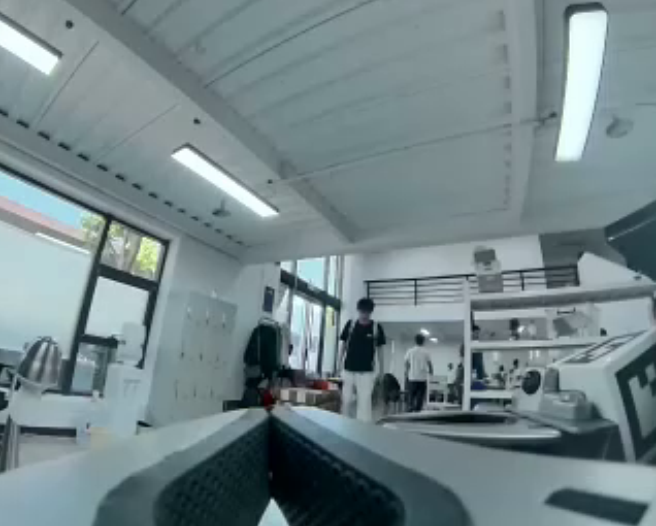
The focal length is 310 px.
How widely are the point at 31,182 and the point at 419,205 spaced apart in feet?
13.68

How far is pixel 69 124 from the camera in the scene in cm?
200.6

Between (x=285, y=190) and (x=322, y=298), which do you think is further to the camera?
(x=322, y=298)

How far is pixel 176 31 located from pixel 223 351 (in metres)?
3.49

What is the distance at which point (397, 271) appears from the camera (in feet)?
17.45

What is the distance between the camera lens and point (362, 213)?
3593 millimetres

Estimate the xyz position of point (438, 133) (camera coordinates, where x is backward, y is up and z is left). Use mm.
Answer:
(-2276, 973, -866)

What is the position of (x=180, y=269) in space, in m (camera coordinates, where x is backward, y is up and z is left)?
(-3.754, -0.093, 1.918)

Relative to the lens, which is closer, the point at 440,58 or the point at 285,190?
the point at 440,58

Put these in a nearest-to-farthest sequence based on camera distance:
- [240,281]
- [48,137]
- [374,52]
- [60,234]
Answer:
1. [374,52]
2. [48,137]
3. [60,234]
4. [240,281]

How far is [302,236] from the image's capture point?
423.6cm

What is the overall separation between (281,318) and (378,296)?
67.18 inches

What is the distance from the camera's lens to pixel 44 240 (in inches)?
94.07

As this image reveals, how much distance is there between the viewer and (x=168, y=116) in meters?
2.08

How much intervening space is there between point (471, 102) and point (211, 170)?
6.315 feet

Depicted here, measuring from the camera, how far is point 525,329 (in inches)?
107.98

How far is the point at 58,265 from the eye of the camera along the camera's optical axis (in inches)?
99.49

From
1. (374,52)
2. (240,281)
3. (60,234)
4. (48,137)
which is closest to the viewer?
(374,52)

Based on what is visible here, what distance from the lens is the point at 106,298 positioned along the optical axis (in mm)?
3034

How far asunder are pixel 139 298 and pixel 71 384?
134.7 cm

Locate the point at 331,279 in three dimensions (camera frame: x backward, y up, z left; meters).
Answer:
(-5.490, -0.291, -0.060)

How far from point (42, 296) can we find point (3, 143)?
161.3 centimetres

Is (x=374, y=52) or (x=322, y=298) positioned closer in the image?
(x=374, y=52)
